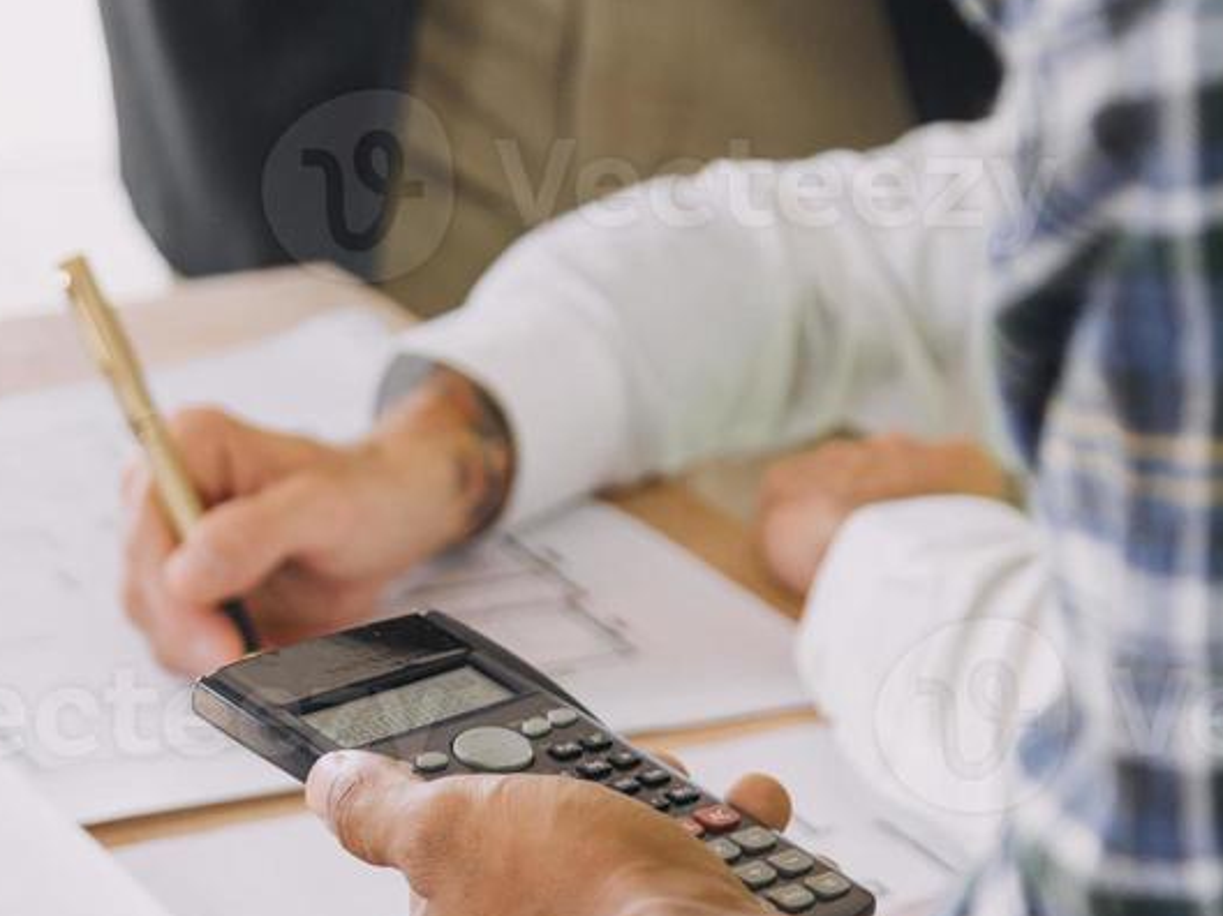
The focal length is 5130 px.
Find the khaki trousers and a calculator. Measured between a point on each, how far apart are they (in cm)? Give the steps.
Khaki trousers: pixel (627, 38), depth ~ 203.1 cm
Calculator: pixel (488, 734), depth ~ 123.4 cm
Offset across the image ~ 28.8 cm
Depth offset = 203.1 - 123.4 = 79.7 cm
Distance = sqrt(offset across the image**2 + depth offset**2) = sqrt(28.8**2 + 79.7**2) = 84.7 cm
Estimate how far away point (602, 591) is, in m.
1.527
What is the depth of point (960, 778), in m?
1.336
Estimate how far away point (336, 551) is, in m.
1.478
